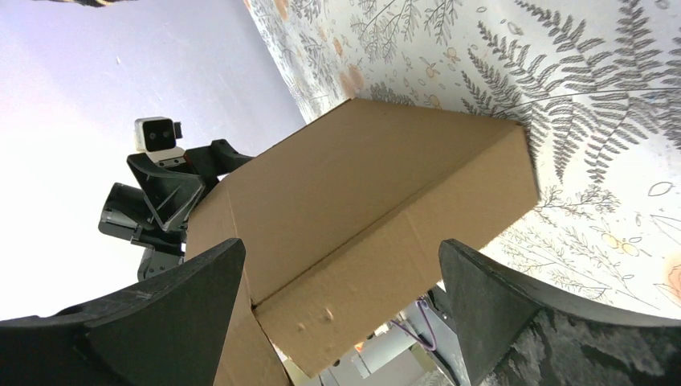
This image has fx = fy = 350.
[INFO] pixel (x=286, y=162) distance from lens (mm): 336
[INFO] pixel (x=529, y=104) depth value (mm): 189
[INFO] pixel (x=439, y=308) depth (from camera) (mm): 631
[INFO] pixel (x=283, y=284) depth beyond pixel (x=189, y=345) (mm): 82
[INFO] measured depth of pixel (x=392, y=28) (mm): 269
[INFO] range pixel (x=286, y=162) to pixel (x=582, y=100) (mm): 243
